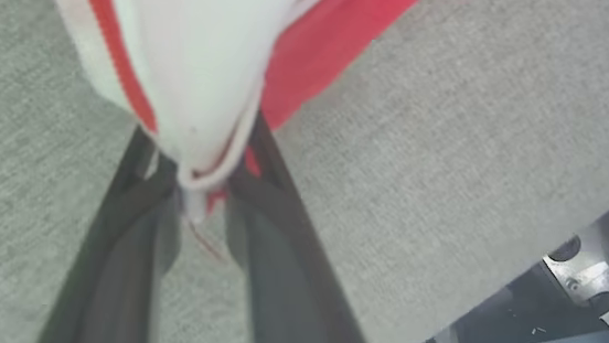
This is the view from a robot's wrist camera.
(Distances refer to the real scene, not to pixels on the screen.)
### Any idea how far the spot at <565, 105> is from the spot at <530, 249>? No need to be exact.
About 51 millimeters apart.

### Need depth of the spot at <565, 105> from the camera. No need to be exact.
It's about 158 millimeters away.

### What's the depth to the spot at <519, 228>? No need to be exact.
The camera is 179 millimeters from the spot at <519, 228>.

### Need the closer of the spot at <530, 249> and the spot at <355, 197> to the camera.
the spot at <355, 197>

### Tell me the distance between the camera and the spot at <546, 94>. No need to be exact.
The depth is 154 millimeters.

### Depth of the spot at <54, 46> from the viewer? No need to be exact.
Around 111 millimeters.

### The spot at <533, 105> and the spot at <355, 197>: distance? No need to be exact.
roughly 54 millimeters

